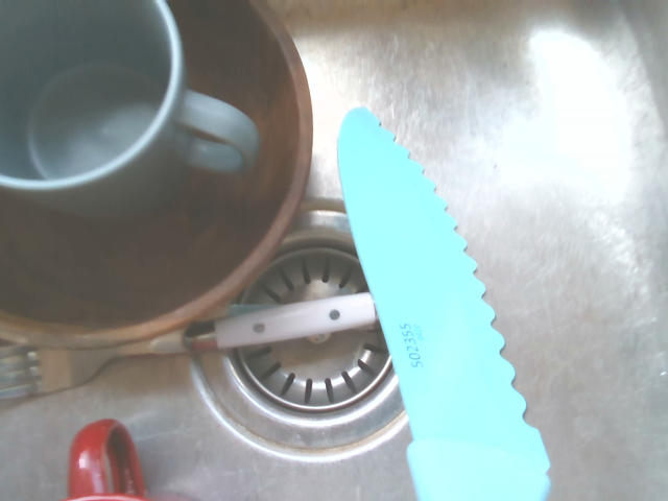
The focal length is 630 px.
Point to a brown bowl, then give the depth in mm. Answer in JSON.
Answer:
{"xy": [210, 262], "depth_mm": 273}

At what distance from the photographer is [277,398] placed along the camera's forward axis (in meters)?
0.29

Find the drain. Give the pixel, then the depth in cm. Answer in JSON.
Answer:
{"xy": [308, 365], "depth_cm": 30.2}

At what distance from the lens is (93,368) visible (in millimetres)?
273

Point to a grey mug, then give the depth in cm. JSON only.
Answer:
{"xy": [89, 99], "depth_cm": 27.7}

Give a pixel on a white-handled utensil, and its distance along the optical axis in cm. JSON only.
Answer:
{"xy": [297, 323], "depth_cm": 27.9}

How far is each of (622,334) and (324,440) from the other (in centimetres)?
14.4

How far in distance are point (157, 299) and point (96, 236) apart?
0.130ft

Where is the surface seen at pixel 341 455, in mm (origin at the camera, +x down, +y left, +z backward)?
(92, -3, -277)

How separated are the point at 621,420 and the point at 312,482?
0.14 metres

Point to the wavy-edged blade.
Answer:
[433, 314]

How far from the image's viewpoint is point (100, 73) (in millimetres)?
275

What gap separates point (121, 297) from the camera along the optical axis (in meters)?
0.27

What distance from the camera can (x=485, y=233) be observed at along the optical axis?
299 mm

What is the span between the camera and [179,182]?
0.26 metres

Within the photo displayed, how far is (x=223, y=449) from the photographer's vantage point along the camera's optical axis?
0.900ft

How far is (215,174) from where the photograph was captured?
0.28m

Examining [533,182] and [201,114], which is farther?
[533,182]

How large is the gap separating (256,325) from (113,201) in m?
0.08

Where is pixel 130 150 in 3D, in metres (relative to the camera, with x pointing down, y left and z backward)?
(-0.031, 0.066, -0.206)
